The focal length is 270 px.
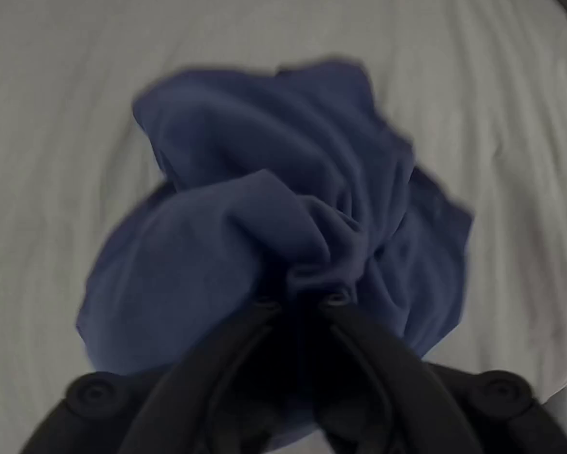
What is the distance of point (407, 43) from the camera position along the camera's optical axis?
0.796ft

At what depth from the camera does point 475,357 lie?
0.574 ft

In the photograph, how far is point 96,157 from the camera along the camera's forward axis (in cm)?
19.6

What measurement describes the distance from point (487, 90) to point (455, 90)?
5.6 centimetres

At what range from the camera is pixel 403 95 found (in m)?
0.224

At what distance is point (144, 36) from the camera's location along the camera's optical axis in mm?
232

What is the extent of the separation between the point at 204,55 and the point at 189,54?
0.054 feet

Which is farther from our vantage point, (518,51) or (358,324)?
(518,51)

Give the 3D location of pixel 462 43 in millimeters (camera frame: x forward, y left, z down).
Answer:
(250, -236, -227)

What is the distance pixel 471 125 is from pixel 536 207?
11.3cm

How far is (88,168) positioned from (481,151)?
0.361 meters

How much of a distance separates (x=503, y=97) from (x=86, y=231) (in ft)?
1.472

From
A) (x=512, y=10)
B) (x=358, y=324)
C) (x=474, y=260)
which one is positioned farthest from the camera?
(x=512, y=10)

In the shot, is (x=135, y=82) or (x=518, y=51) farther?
(x=518, y=51)

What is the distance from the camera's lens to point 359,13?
0.826 feet

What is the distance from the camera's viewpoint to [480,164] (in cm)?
21.2

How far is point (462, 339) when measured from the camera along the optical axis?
0.585ft

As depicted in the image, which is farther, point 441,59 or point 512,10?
point 512,10

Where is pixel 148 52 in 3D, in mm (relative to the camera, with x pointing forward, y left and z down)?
(225, 146, -175)

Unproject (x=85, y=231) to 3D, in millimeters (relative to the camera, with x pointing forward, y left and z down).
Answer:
(181, 154, 11)

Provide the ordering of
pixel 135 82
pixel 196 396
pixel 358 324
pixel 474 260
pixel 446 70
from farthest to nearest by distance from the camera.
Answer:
pixel 446 70 → pixel 135 82 → pixel 474 260 → pixel 358 324 → pixel 196 396

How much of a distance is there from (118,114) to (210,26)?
0.458 feet

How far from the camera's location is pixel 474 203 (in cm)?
20.4
